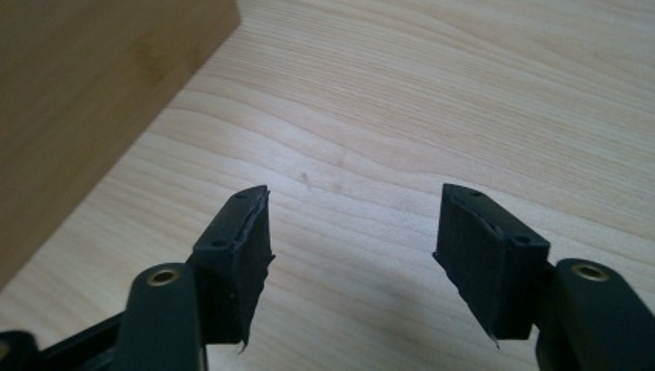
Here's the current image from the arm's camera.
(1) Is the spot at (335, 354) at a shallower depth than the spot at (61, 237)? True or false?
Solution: true
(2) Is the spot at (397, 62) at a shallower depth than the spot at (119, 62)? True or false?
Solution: false
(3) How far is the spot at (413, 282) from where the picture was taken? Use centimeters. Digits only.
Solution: 12.5
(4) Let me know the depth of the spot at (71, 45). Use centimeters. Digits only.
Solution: 12.6
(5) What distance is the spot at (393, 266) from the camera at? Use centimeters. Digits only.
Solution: 12.9
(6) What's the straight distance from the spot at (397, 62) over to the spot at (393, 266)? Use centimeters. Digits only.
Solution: 11.4
